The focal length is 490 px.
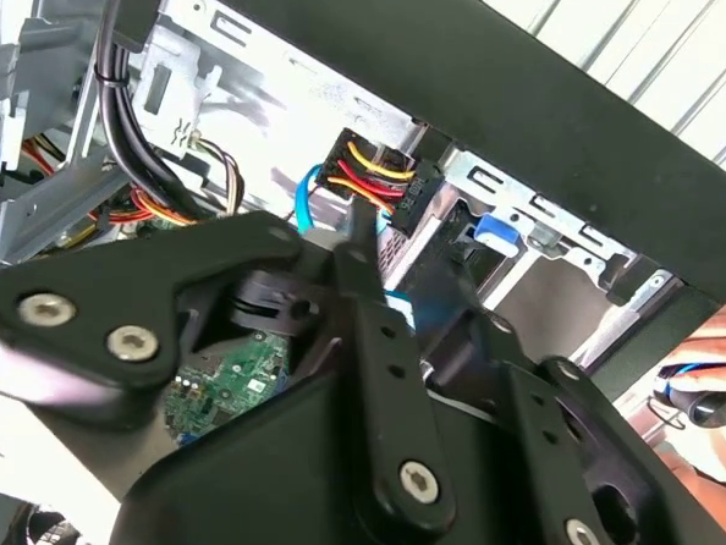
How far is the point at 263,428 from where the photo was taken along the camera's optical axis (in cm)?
6.8

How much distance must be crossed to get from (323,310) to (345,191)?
89 mm

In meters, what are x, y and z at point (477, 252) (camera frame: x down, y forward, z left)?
(-0.008, 0.193, -0.046)

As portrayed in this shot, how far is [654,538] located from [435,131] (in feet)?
0.39

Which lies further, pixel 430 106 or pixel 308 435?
pixel 430 106

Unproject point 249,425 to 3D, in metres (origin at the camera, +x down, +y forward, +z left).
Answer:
(0.022, 0.068, 0.016)

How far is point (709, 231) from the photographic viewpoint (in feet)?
0.54

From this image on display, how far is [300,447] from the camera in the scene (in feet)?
0.22

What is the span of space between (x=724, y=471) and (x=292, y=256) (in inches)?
23.77

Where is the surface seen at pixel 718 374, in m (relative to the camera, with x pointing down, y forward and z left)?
(0.077, 0.360, -0.269)

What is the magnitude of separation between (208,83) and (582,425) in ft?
0.79

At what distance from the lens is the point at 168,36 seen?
244mm

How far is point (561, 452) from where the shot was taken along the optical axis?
8.1 cm

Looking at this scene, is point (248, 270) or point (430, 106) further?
point (430, 106)

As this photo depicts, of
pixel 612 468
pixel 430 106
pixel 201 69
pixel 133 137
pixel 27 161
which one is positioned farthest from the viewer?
pixel 27 161

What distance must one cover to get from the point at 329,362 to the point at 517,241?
0.13m

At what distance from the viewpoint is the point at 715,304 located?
0.18 m

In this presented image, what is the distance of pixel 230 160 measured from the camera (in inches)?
11.48

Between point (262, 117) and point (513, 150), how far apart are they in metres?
0.21

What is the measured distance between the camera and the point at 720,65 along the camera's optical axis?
29.6 cm

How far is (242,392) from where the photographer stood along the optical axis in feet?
1.40

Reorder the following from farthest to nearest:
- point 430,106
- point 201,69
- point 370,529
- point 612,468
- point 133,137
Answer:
point 201,69 > point 133,137 > point 430,106 > point 612,468 > point 370,529

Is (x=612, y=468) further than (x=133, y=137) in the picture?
No
